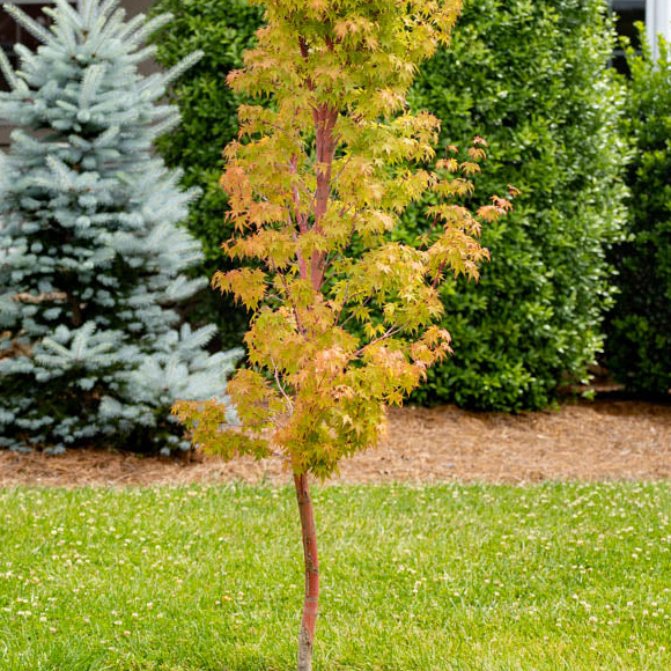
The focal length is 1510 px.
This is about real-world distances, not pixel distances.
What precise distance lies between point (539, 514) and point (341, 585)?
1407 mm

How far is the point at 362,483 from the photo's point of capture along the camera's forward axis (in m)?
7.23

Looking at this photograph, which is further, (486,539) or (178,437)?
(178,437)

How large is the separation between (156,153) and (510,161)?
2.44 meters

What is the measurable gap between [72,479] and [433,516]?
71.7 inches

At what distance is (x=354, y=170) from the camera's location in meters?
3.98

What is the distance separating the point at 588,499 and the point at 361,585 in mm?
1776

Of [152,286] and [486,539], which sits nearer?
[486,539]

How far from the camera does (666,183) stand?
979cm

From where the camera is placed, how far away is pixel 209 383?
24.8ft

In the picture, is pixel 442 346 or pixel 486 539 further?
pixel 486 539

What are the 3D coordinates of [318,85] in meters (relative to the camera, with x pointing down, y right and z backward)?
(-0.67, -0.04, -3.97)

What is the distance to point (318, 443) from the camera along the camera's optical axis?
396 cm

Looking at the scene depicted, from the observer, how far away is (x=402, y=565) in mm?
5643

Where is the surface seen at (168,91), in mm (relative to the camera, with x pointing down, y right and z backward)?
(-1560, -1072, -9573)

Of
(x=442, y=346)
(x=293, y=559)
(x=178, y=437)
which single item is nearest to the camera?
(x=442, y=346)

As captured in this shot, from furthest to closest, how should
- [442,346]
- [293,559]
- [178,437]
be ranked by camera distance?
[178,437]
[293,559]
[442,346]

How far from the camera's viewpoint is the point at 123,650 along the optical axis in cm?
472

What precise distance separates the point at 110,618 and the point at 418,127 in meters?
1.97

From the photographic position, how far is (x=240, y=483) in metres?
7.05

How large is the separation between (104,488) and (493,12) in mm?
3640

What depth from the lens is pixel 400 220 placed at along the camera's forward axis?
8.65 m

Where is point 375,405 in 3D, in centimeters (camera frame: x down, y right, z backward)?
(18, 10, -399)
